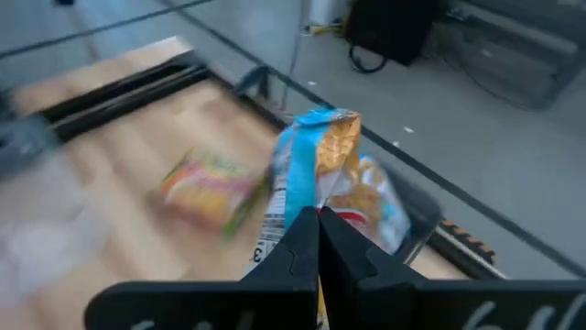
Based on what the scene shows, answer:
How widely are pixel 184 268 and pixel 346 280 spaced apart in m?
0.348

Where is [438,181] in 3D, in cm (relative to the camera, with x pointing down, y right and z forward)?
(7.4, 80.1, 160.6)

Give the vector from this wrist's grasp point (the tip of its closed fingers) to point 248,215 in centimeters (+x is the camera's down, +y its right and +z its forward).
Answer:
(5.1, -7.1, 31.5)

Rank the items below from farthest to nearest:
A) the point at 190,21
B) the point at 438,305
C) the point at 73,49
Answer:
the point at 190,21 → the point at 73,49 → the point at 438,305

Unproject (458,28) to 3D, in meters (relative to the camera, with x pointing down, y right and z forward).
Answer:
(-1.118, 1.352, 2.375)

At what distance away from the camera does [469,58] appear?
2.475 meters

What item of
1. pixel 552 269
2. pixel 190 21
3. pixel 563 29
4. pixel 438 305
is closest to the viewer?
pixel 438 305

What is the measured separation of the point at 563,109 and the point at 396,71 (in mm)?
1230

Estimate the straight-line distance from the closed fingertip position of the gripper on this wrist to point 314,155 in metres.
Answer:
0.024

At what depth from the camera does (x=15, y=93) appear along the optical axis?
52.8 cm

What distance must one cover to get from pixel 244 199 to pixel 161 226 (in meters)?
0.117

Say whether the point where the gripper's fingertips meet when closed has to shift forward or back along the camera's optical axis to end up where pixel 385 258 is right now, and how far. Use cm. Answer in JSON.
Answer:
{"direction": "back", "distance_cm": 4.2}

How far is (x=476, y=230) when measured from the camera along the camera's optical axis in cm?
143.0

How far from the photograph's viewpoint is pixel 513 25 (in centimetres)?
221.8

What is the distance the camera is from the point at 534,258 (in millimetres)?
1361

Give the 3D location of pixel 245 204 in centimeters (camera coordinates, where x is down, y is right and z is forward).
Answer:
(5.1, -6.2, 40.9)

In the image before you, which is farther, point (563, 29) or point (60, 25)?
point (60, 25)

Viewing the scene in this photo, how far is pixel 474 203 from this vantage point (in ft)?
5.035

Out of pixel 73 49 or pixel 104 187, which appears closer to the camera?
pixel 104 187

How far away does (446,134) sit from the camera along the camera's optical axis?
6.093ft

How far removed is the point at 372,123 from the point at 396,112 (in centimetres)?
22.9

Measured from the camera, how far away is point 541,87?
2.247 meters

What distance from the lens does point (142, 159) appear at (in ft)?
1.540

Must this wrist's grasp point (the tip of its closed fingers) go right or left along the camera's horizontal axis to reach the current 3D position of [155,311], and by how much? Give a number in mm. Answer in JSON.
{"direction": "left", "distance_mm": 27}

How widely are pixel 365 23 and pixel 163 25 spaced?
5.347ft

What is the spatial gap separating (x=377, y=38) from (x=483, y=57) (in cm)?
96.2

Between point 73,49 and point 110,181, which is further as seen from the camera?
point 73,49
